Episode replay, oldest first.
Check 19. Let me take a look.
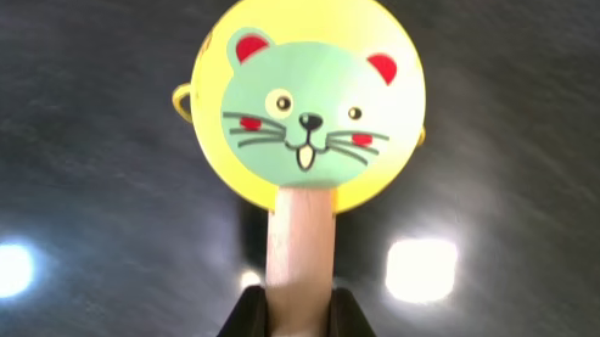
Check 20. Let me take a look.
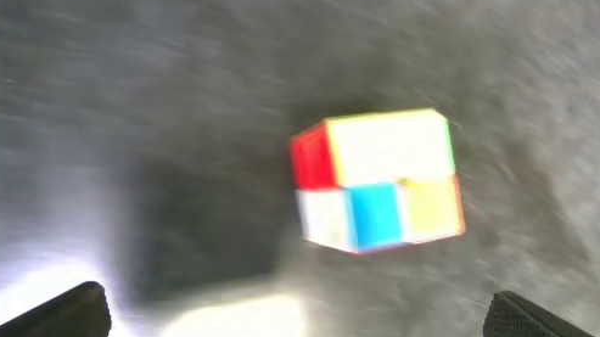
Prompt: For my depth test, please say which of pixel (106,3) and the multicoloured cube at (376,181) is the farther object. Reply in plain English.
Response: Of pixel (106,3) and the multicoloured cube at (376,181), the one farther from the camera is pixel (106,3).

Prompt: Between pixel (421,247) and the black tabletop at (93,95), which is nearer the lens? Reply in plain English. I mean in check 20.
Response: Between pixel (421,247) and the black tabletop at (93,95), the nearer to the camera turns out to be the black tabletop at (93,95).

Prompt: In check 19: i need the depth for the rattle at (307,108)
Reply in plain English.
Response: In camera coordinates, the rattle at (307,108) has a depth of 78 mm.

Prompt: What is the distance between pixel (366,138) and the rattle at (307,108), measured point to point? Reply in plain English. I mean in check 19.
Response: In the real scene, pixel (366,138) and the rattle at (307,108) are separated by 13 mm, point to point.

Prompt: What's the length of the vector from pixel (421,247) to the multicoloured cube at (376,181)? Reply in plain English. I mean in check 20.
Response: The actual distance between pixel (421,247) and the multicoloured cube at (376,181) is close to 79 mm.

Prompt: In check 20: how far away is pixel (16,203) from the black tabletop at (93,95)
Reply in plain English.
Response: The segment joining the black tabletop at (93,95) and pixel (16,203) has a length of 55 mm.

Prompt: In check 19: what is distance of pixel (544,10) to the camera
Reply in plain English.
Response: The camera's distance to pixel (544,10) comes out to 136 mm.

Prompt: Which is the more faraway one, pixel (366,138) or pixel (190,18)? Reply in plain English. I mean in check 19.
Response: Of pixel (366,138) and pixel (190,18), the more remote from the camera is pixel (190,18).

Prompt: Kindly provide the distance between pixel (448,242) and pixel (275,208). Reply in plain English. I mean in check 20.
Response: A straight line from pixel (448,242) to pixel (275,208) would be 101 mm long.

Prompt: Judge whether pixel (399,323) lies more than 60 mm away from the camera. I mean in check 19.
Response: Yes.

